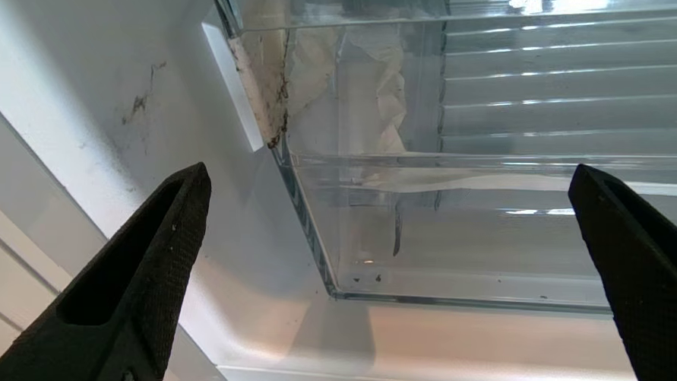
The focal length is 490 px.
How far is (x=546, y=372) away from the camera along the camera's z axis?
202 millimetres

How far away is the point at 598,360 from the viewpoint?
201 mm

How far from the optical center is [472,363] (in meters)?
0.209

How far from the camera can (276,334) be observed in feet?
0.782

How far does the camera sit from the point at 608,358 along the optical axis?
0.200 metres

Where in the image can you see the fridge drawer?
[548, 107]

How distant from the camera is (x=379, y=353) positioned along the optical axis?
0.724 ft

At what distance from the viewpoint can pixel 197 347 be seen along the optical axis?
23.4 cm

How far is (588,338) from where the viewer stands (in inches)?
8.15
